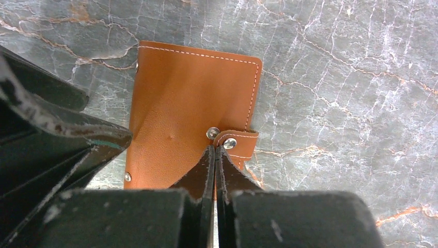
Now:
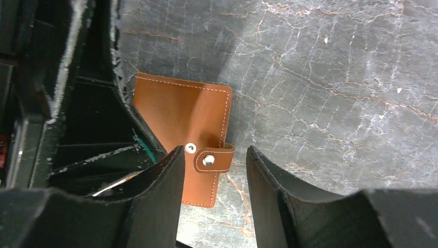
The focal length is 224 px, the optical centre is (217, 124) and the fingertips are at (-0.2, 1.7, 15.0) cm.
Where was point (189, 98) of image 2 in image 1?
[212, 72]
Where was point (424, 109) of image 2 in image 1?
[429, 84]
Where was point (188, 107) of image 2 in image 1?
[210, 82]
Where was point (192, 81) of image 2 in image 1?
[215, 51]
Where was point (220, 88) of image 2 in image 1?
[250, 59]
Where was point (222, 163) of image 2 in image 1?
[244, 148]
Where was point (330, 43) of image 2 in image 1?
[352, 15]
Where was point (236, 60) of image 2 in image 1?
[257, 31]
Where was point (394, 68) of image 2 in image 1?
[407, 43]
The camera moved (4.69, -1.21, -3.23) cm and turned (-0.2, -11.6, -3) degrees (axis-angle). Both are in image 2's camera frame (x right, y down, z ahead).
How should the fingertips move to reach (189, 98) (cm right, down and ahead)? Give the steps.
In image 1: (212, 72)
Lens distortion: small
With the camera's turn undone = (212, 72) rotated by (0.2, 11.6, 3) degrees = (261, 71)
Disparity in x = 261 - 189 = 72 px
Pixels from centre = 261 - 217 = 44 px
Depth = (focal length * move right - pixels from centre * move ahead) / disparity = (224 * 4.69 - 44 * (-3.23)) / 72 = (1050.56 - (-142.12)) / 72 = 1192.68 / 72 = 16.6 cm
Right of the camera = (x - centre x) * depth / focal length = (189 - 217) * 16.6 / 224 = -2.1 cm
Down from the camera = (y - centre y) * depth / focal length = (98 - 124) * 16.6 / 224 = -1.9 cm
From the fingertips = (right, down, depth) - fingertips = (-2.1, -1.9, 16.6) - (-0.2, 1.7, 15.0) = (-1.9, -3.6, 1.6) cm
If I closed now, would that point be between the fingertips? no
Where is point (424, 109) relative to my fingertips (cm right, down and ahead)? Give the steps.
In image 1: (429, 84)
Lens distortion: small
With the camera's turn undone = (429, 84) rotated by (0.2, 11.6, 3) degrees = (540, 88)
Disparity in x = 540 - 424 = 116 px
Pixels from centre = 540 - 217 = 323 px
Depth = (focal length * move right - pixels from centre * move ahead) / disparity = (224 * 4.69 - 323 * (-3.23)) / 116 = (1050.56 - (-1043.29)) / 116 = 2093.85 / 116 = 18.1 cm
Right of the camera: about 16.9 cm
Down from the camera: about -1.3 cm
From the fingertips = (right, down, depth) - fingertips = (16.9, -1.3, 18.1) - (-0.2, 1.7, 15.0) = (17.1, -3.0, 3.1) cm
If I closed now, would that point be between the fingertips? no
